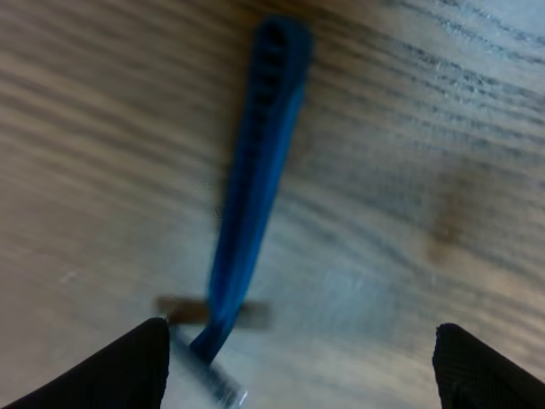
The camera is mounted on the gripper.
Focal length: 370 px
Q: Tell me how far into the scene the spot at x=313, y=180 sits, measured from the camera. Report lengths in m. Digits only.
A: 0.100
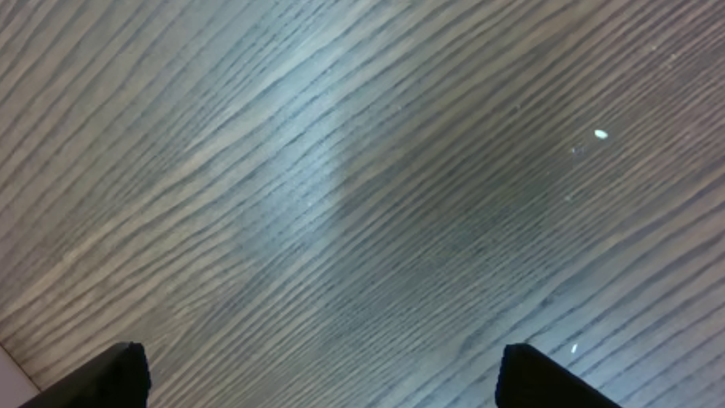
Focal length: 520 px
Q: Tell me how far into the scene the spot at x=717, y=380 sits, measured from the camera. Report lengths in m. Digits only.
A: 0.275
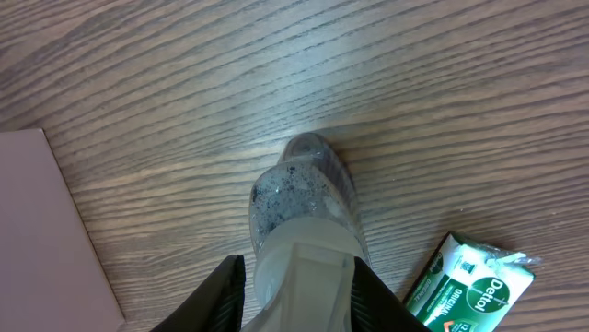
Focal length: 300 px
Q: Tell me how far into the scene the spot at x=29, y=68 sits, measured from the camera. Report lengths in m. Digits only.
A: 0.231
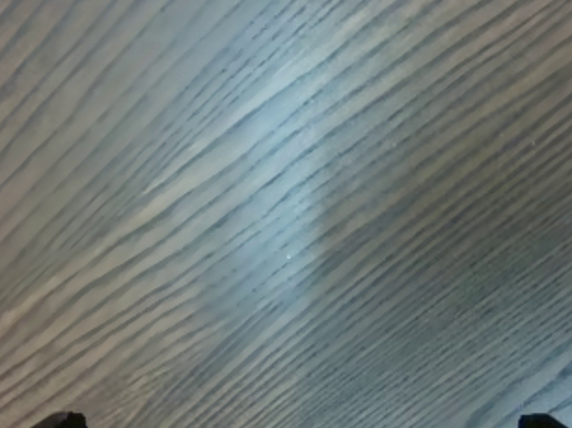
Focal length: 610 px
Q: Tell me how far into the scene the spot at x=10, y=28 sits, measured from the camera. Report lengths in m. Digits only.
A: 0.266
